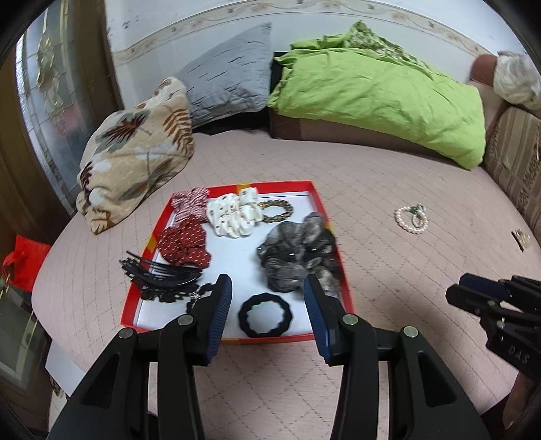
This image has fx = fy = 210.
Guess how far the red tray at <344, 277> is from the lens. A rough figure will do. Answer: Roughly 22 centimeters
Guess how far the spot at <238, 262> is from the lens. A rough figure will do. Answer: Roughly 27 centimeters
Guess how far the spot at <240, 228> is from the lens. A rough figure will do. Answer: Roughly 30 centimeters
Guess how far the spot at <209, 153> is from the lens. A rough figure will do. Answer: Roughly 56 centimeters
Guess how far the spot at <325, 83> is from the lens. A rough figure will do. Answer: Roughly 45 centimeters
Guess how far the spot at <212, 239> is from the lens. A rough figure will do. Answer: Roughly 31 centimeters
